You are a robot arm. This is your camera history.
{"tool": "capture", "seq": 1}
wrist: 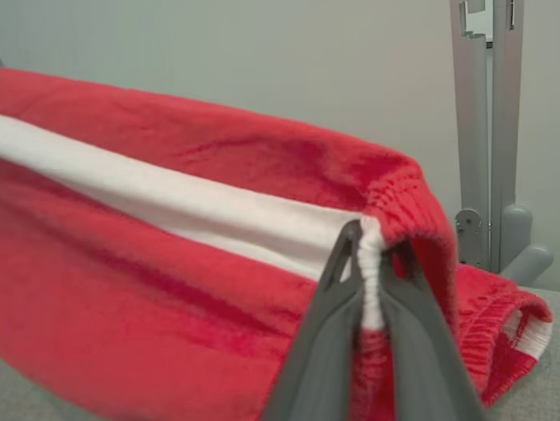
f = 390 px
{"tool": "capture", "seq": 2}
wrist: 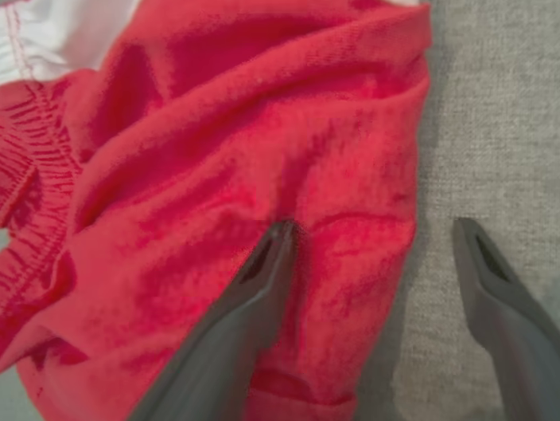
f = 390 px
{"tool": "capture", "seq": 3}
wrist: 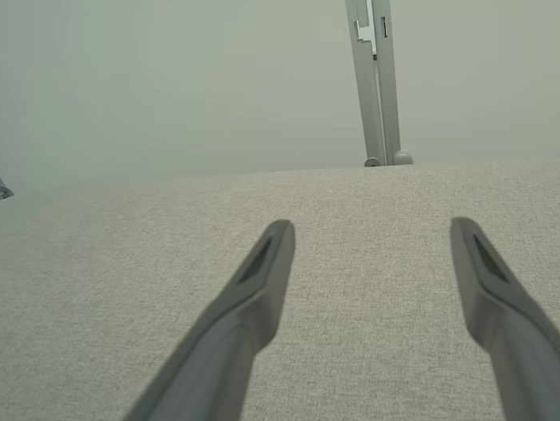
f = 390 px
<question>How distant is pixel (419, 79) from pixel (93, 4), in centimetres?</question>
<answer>64.9</answer>
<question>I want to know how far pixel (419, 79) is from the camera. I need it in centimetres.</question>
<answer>69.6</answer>
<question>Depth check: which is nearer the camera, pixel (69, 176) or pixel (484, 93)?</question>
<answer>pixel (484, 93)</answer>
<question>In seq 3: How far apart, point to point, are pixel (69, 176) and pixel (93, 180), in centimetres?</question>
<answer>6.2</answer>
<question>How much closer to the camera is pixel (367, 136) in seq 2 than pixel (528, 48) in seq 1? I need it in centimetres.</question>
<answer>26.4</answer>
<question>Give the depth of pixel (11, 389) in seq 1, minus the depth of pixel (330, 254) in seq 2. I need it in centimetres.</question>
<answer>17.7</answer>
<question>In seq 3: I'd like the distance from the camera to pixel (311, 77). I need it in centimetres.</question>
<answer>75.5</answer>
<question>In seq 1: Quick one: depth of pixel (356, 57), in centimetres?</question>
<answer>47.1</answer>
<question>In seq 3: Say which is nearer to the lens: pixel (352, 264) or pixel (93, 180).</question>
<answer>pixel (352, 264)</answer>
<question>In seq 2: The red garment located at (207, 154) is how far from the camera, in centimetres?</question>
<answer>11.5</answer>
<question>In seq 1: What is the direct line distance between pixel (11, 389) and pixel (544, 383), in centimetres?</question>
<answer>31.1</answer>
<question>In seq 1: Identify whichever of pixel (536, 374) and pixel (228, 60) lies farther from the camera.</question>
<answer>pixel (228, 60)</answer>
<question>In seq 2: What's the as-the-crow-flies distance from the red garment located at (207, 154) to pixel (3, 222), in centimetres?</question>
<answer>8.6</answer>
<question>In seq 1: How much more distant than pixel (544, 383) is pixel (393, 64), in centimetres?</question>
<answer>27.5</answer>
